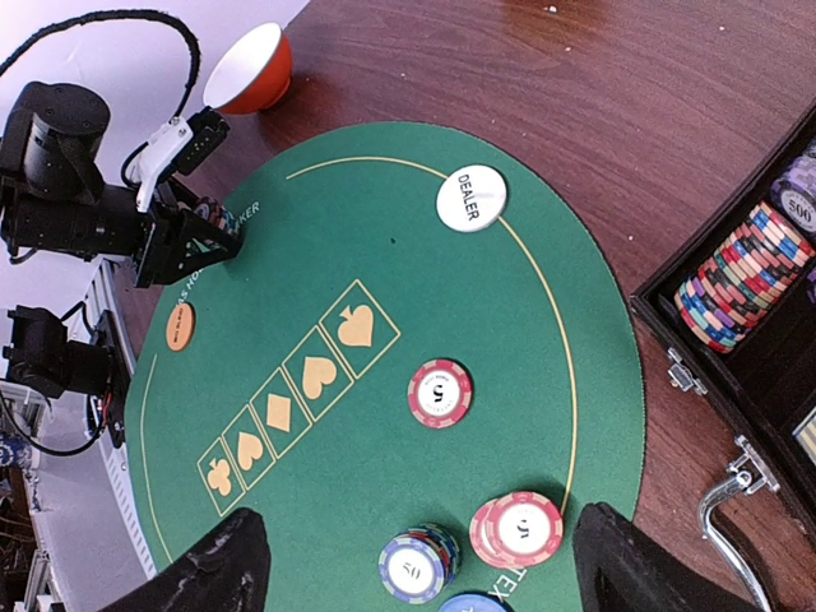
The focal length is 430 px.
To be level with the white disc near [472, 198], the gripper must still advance 21.0 centimeters.
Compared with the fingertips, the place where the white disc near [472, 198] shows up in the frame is higher.
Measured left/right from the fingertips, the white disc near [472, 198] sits 3.5 centimeters right.
